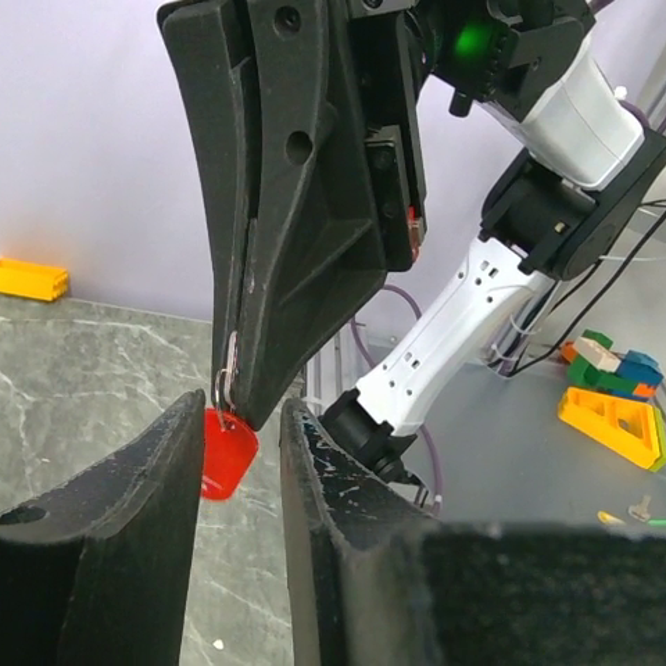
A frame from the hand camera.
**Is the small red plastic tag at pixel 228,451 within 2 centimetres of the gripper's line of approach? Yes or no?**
No.

